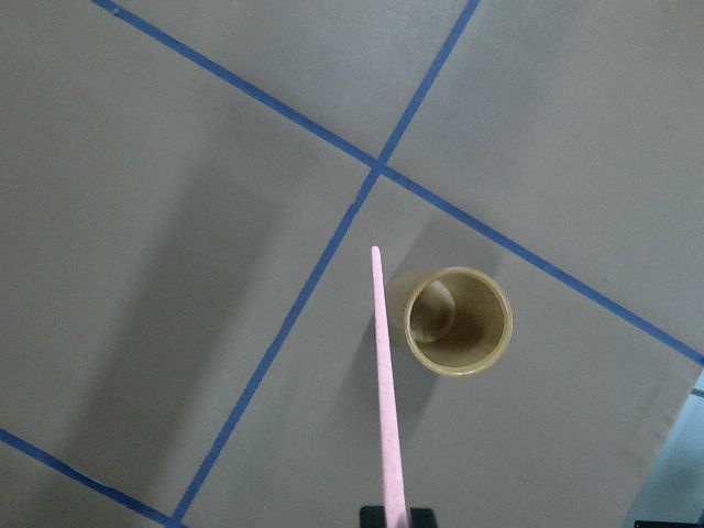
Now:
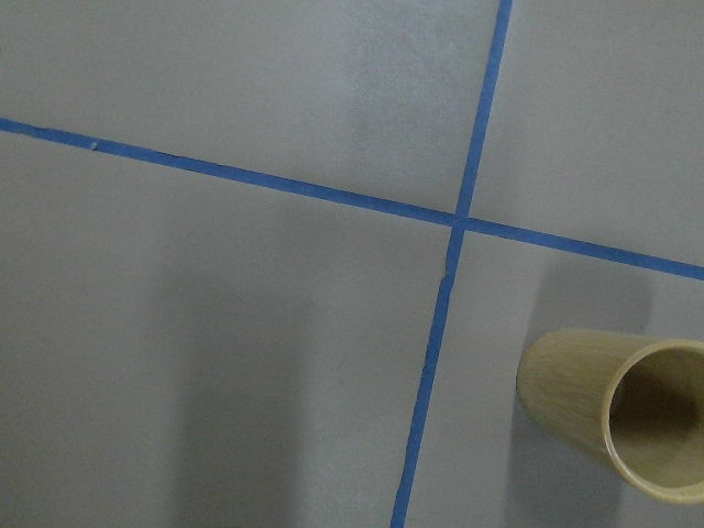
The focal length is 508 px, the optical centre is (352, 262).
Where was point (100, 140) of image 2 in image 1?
out of view
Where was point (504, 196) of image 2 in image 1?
[418, 157]
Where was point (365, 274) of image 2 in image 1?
[292, 181]
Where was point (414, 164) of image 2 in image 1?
[357, 109]
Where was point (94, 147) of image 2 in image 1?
out of view
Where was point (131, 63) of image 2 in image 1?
out of view
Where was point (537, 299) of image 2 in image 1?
[416, 244]
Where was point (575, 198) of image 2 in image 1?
[472, 177]
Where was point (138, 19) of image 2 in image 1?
out of view
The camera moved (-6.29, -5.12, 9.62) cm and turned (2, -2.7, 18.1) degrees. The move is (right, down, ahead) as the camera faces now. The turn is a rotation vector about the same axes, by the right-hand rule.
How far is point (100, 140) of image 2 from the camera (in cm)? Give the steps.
Match in image 1: out of view, so can't triangulate
Depth: about 39.2 cm
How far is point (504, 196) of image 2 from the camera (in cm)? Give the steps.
Match in image 1: (418, 157)
Lens distortion: small
Corrected for the turn = (418, 157) rotated by (-2, 2.7, -18.1) degrees = (408, 156)
Disparity in x = 408 - 504 = -96 px
Pixels from centre = 408 - 352 = 56 px
Depth = (focal length * move right - pixels from centre * move ahead) / disparity = (508 * (-6.29) - 56 * 9.62) / (-96) = (-3195.32 - 538.72) / (-96) = -3734.04 / (-96) = 38.9 cm
